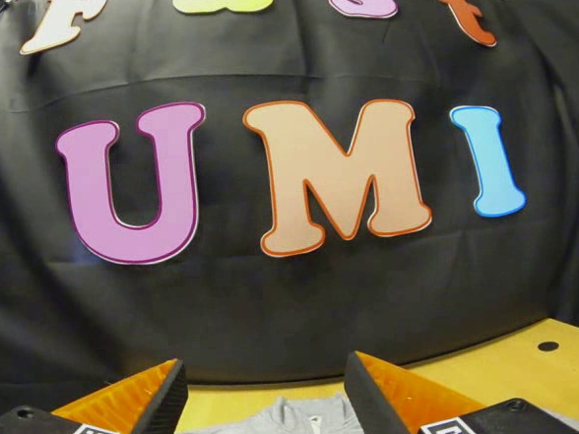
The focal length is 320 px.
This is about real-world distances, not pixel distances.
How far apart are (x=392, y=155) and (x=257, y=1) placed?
1.714ft

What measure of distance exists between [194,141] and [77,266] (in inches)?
14.40

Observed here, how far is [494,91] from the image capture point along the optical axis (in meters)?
0.660

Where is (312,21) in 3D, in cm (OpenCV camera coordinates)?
(6.5, -51.4, 59.8)

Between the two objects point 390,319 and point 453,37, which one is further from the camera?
point 453,37

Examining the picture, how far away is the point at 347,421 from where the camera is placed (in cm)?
38.6

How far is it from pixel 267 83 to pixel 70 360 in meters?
0.805

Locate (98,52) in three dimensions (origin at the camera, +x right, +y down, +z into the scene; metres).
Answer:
(-0.418, -0.428, 0.523)

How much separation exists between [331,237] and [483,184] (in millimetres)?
390

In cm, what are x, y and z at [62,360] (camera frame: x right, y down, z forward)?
(-49.9, 36.8, 49.9)

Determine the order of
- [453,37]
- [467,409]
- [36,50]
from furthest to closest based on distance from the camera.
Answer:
[453,37] → [36,50] → [467,409]

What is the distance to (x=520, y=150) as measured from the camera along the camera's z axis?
645mm

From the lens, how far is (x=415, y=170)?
0.591 meters

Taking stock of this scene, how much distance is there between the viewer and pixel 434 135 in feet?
2.005

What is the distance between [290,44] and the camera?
0.587m

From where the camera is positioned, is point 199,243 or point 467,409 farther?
point 199,243

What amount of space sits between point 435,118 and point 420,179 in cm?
17.5

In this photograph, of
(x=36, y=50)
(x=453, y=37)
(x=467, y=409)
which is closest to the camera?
(x=467, y=409)

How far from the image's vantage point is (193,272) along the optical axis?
1.794 ft

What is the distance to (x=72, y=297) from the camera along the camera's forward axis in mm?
512

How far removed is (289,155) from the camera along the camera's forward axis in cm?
56.7

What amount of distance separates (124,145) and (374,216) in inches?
19.70
